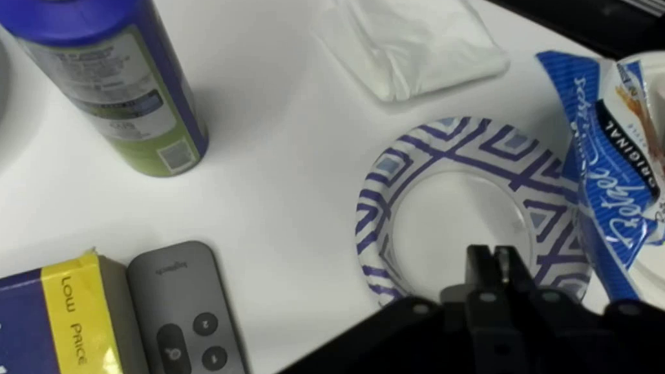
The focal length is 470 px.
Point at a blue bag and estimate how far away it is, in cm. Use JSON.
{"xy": [613, 177], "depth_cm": 25.7}
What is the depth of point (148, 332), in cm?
25.6
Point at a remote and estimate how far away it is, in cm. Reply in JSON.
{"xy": [181, 339], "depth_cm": 25.8}
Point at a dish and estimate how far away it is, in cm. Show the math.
Location: (452, 216)
Endpoints: (357, 213), (567, 205)
Apparent span = √((567 − 357)² + (213 − 205)²) = 210 px
Physical span ≈ 14.0 cm
Distance = focal length × physical span / apparent span = 470 × 14.0 / 210 = 31.3 cm
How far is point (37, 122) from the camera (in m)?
0.279
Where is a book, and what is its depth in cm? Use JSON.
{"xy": [52, 371], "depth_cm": 21.2}
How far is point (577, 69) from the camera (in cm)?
25.6
